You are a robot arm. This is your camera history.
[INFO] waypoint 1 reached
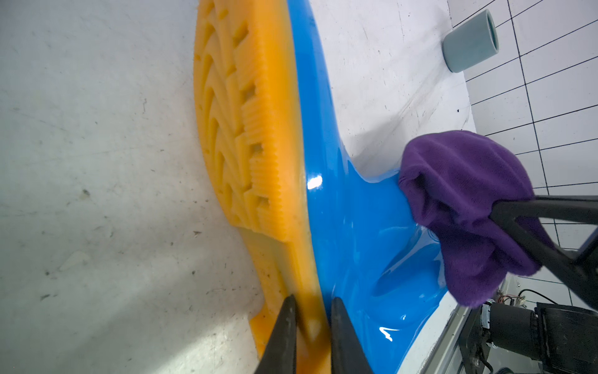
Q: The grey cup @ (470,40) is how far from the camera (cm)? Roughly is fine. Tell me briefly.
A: Roughly 38 cm from the viewpoint.
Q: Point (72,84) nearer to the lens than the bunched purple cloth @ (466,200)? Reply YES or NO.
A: YES
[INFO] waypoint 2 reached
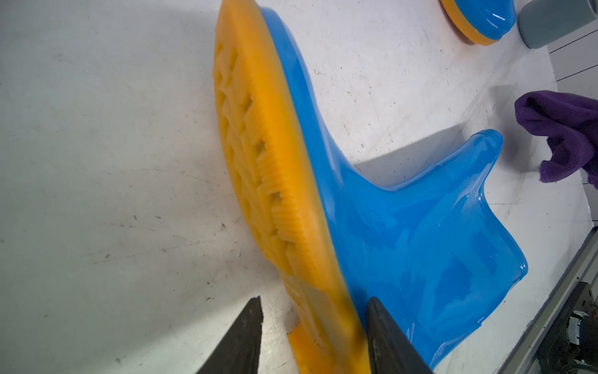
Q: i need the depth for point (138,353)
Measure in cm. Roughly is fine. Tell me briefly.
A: Estimated at 11 cm.
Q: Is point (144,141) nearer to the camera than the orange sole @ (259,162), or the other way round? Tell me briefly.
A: That's the orange sole @ (259,162).
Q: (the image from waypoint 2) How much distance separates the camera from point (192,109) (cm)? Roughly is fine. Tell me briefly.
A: Around 13 cm.
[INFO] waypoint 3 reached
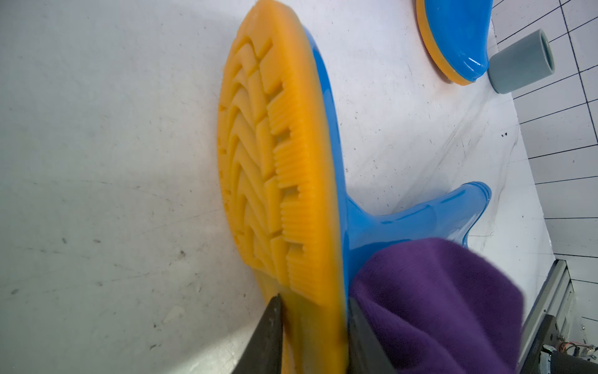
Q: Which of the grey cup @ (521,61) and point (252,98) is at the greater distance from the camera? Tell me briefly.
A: The farther one is the grey cup @ (521,61).
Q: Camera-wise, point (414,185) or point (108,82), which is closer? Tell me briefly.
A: It's point (108,82).
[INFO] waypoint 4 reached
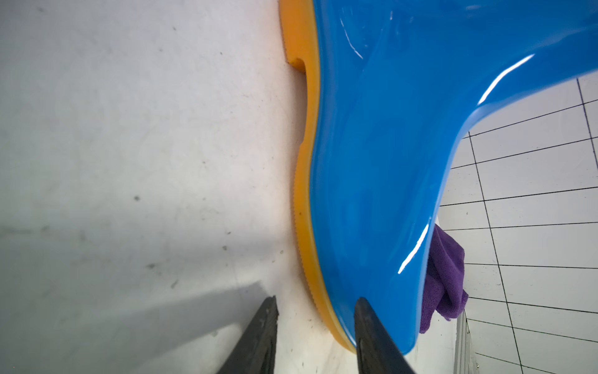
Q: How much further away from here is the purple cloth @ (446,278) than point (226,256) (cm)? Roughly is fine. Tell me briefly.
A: It's 15 cm farther away.
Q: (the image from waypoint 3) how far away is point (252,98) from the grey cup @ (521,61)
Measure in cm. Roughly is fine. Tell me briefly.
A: Best guess: 51 cm.
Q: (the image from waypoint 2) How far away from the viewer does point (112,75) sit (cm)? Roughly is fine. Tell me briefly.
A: Close to 12 cm.
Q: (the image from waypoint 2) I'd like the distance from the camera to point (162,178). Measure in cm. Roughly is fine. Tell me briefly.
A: Depth: 12 cm.
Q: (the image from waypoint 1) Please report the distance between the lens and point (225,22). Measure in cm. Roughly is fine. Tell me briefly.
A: I'd say 7 cm.
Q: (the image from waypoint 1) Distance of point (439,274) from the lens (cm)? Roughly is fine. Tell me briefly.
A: Approximately 18 cm.
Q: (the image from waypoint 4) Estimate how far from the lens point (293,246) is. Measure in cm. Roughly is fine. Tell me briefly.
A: The camera is 11 cm from point (293,246).
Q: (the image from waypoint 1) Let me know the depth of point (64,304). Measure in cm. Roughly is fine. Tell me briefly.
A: Maybe 9 cm.
